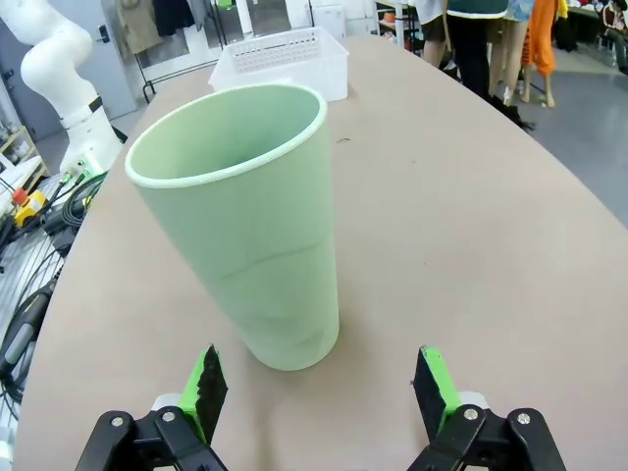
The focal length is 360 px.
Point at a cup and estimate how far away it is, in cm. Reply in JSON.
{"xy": [245, 240], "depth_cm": 12.9}
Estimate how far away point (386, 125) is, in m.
0.44
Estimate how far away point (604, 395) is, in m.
0.17
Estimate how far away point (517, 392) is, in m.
0.19
